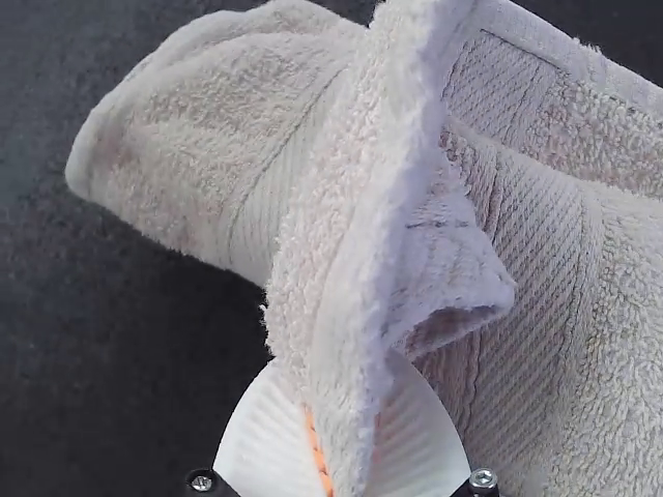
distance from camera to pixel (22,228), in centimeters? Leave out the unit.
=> 24.4
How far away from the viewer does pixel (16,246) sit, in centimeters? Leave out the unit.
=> 24.4
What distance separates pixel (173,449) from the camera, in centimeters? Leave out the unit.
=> 19.7
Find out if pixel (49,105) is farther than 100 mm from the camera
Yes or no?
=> Yes
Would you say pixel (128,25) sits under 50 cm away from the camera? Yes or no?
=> Yes
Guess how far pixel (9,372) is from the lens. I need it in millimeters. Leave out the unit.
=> 231
